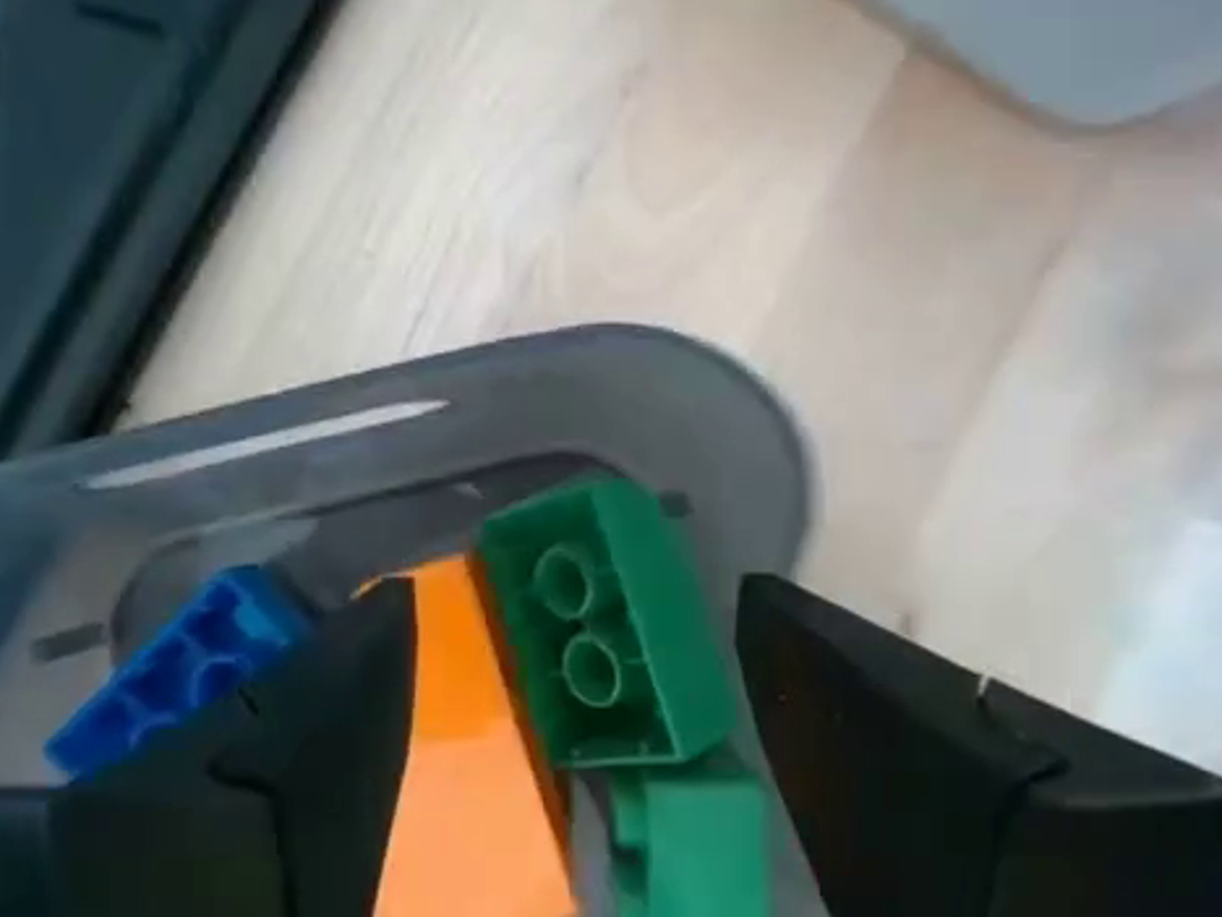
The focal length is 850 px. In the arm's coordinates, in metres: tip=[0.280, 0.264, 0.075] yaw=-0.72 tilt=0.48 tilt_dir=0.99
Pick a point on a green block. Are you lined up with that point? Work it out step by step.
Green block: pixel (604, 628)
Going straight down, the gripper lands at: (569, 598)
Offset right in the image ≈ 0.005 m
Offset up in the image ≈ -0.005 m
Image right, in the arm's axes = (cos(yaw), sin(yaw)) = (cos(-0.72), sin(-0.72)) = (0.752, -0.659)
Image up, in the arm's axes = (-sin(yaw), cos(yaw)) = (0.659, 0.752)
Move = offset right × image right + offset up × image up = 0.005 × (0.752, -0.659) + (-0.005) × (0.659, 0.752) = (0.000, -0.007) m
Target = tip + move = (0.280, 0.264) + (0.000, -0.007) = (0.280, 0.257) m
Distance to move = √(0.000² + (-0.007)²) = 0.007 m
Lined up (within 0.02 m)? 0.007 < 0.02, so yes
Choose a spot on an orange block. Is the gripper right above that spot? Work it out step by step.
Orange block: pixel (463, 735)
Going straight down, the gripper lands at: (569, 598)
Offset right in the image ≈ -0.016 m
Offset up in the image ≈ -0.021 m
Image right, in the arm's axes = (cos(yaw), sin(yaw)) = (cos(-0.72), sin(-0.72)) = (0.752, -0.659)
Image up, in the arm's axes = (-sin(yaw), cos(yaw)) = (0.659, 0.752)
Move = offset right × image right + offset up × image up = -0.016 × (0.752, -0.659) + (-0.021) × (0.659, 0.752) = (-0.026, -0.005) m
Target = tip + move = (0.280, 0.264) + (-0.026, -0.005) = (0.254, 0.259) m
Distance to move = √((-0.026)² + (-0.005)²) = 0.026 m
Lined up (within 0.02 m)? 0.026 ≥ 0.02, so no
